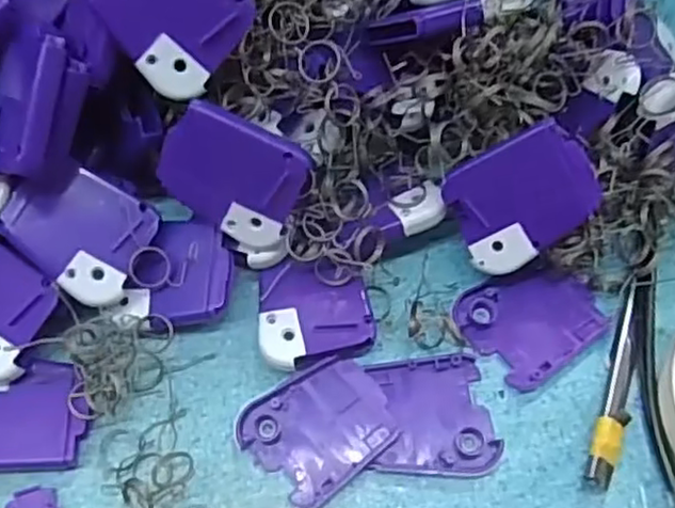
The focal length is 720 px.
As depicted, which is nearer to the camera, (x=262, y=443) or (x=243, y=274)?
(x=262, y=443)

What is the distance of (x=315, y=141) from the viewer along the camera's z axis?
0.345 m

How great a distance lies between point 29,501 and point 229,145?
17.3cm

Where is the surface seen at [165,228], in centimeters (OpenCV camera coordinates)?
(-8.0, -1.2, 33.4)

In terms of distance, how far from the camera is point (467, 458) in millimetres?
314

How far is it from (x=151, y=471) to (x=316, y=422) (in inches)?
2.95

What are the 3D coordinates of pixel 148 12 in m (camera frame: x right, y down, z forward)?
(-0.075, -0.096, 0.289)

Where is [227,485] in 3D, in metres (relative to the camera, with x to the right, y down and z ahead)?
(-0.048, 0.101, 0.312)

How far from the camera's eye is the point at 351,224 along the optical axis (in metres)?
0.327

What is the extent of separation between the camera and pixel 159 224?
331 mm

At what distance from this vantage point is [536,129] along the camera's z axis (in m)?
0.317

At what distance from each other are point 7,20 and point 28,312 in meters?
0.124

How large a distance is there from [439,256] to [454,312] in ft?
0.102

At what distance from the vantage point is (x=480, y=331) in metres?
0.338

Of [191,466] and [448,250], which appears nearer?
[191,466]

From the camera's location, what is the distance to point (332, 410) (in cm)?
31.9

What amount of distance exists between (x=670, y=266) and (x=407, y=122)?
0.140m

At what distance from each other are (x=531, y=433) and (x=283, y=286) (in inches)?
5.07

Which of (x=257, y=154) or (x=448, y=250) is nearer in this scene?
(x=257, y=154)

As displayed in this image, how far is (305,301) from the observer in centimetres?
33.3

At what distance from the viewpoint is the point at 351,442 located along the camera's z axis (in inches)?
12.40
